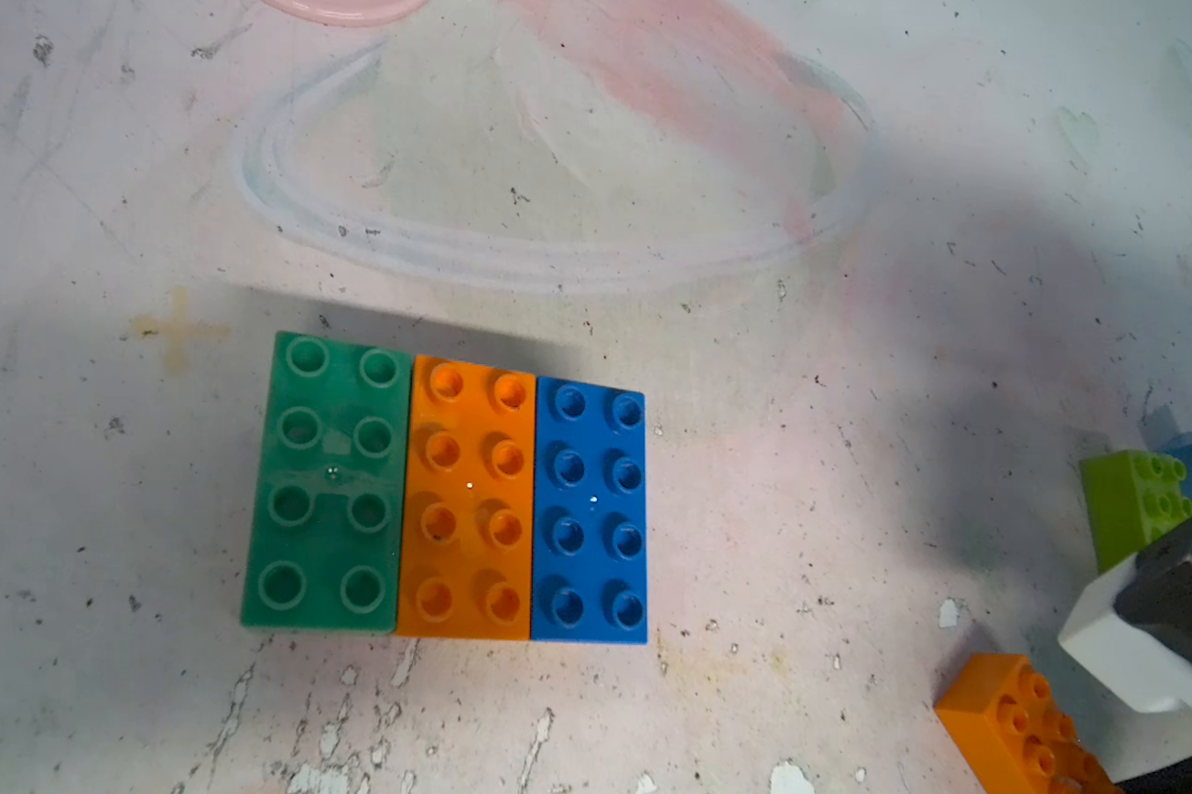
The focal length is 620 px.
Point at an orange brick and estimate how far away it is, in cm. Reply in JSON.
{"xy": [474, 407], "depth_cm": 15.5}
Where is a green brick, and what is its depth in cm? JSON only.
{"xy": [328, 517], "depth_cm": 13.8}
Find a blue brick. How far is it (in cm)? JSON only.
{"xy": [590, 517], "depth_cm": 15.8}
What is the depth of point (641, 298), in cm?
22.5
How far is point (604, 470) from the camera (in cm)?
16.1
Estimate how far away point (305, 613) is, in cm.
13.1
